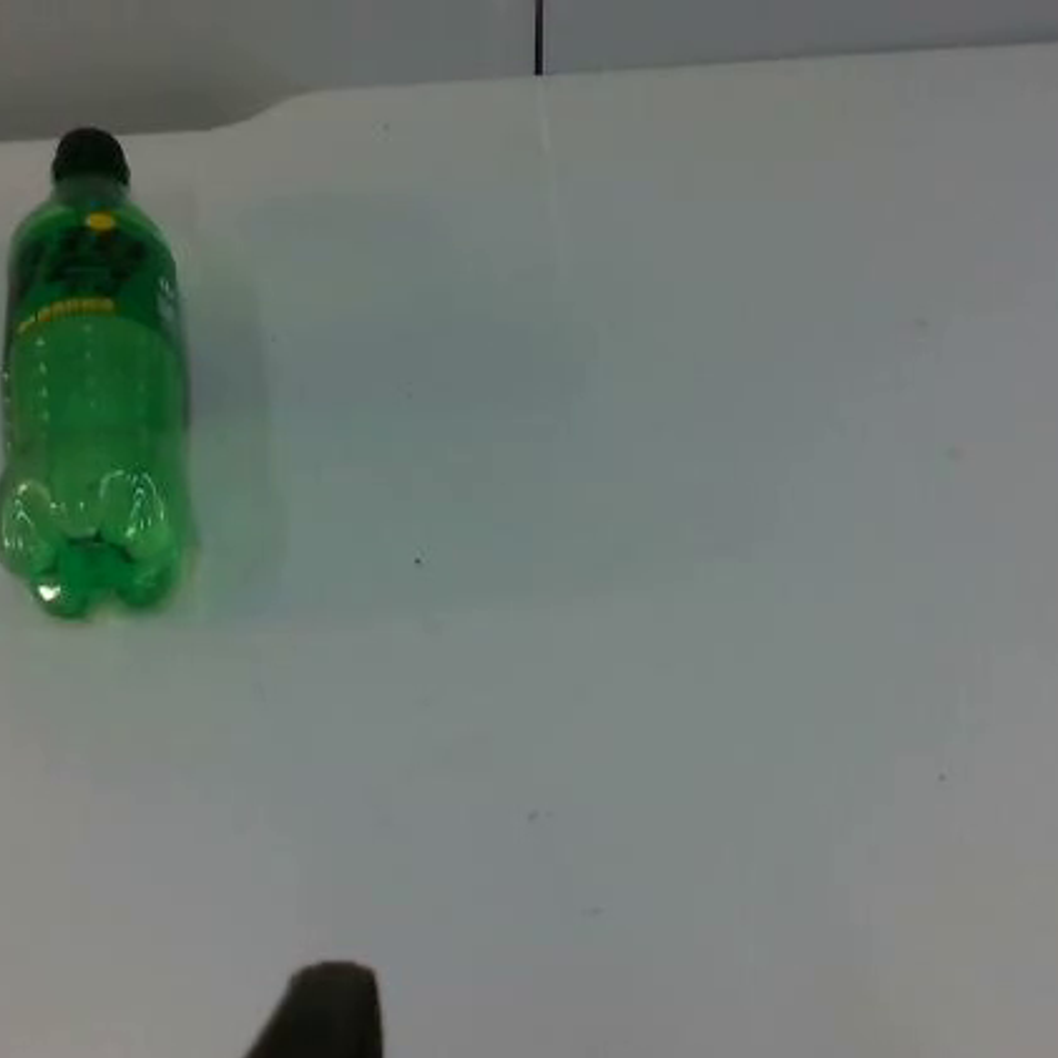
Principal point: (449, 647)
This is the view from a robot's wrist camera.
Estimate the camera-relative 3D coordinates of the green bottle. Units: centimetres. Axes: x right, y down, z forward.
-11.4, -4.4, 48.9

